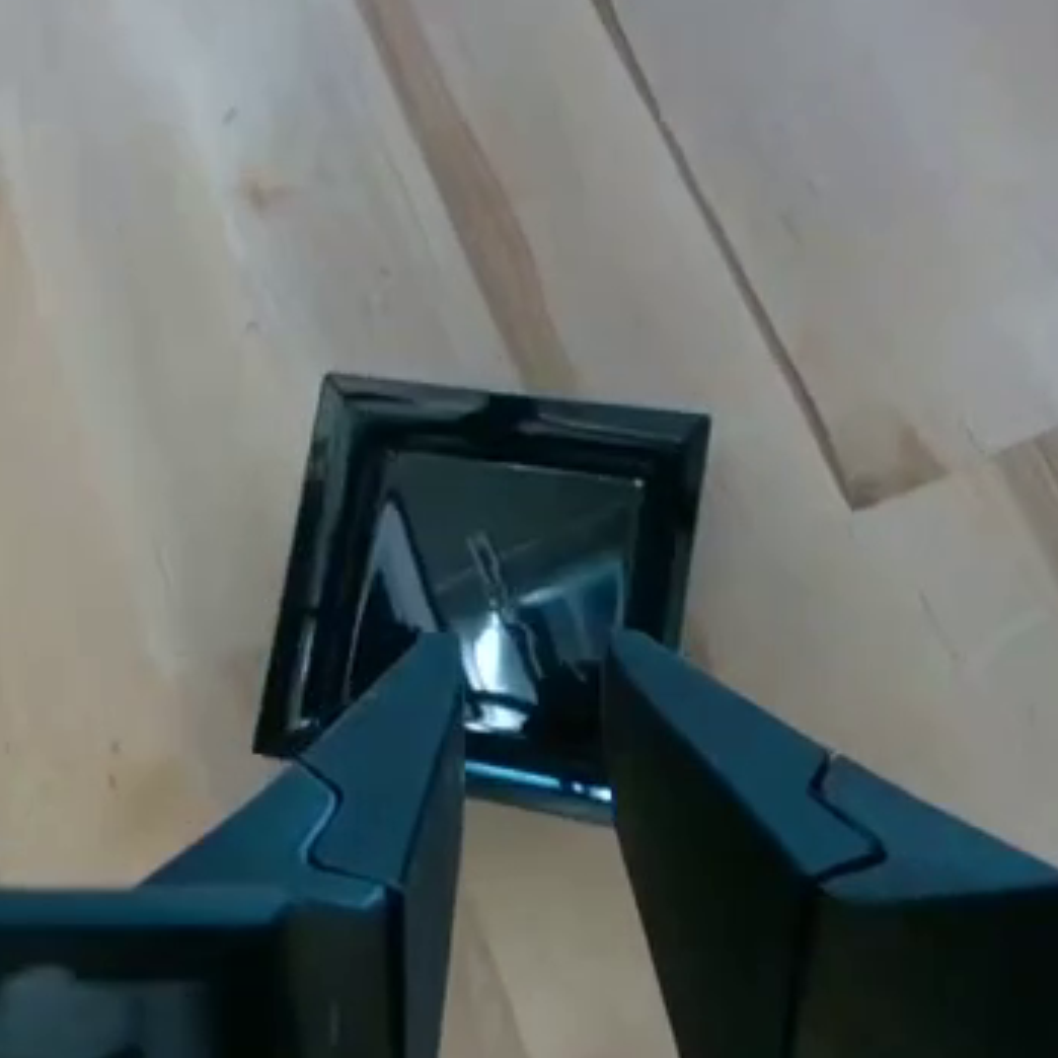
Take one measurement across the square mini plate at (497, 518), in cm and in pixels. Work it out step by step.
Physical size ≈ 6.4 cm
Opposite edges: (294, 549), (679, 623)
Size in pixels = √((679 - 294)² + (623 - 549)²) = 392 px
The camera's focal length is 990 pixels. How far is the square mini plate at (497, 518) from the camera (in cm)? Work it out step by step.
Depth = focal length × physical size / size in pixels = 990 × 6.4 / 392 = 16.2 cm
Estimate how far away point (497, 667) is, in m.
0.155
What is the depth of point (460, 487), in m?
0.167
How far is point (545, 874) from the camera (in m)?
0.172
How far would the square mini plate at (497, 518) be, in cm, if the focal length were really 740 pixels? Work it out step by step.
Depth = focal length × physical size / size in pixels = 740 × 6.4 / 392 = 12.1 cm
